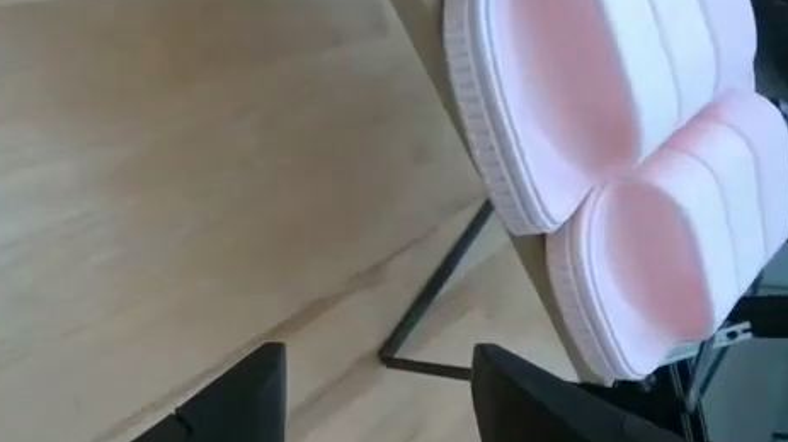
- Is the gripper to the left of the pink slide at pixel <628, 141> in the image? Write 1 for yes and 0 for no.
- 1
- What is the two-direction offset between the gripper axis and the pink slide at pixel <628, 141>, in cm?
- Right by 9.3 centimetres, then up by 3.4 centimetres.
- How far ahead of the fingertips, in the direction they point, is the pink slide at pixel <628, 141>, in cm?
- 10.2 centimetres.
